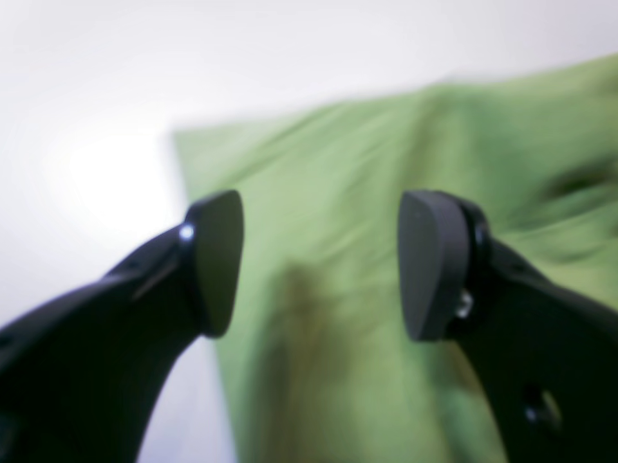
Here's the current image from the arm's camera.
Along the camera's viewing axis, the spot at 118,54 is 7.9 inches out.
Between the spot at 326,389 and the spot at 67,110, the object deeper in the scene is the spot at 67,110.
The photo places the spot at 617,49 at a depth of 8.5 inches.
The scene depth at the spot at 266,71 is 7.9 inches.
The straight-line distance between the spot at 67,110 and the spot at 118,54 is 1.7 inches.
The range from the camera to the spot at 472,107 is 7.2 inches.
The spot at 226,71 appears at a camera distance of 7.9 inches.
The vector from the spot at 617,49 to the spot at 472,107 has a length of 5.0 inches.
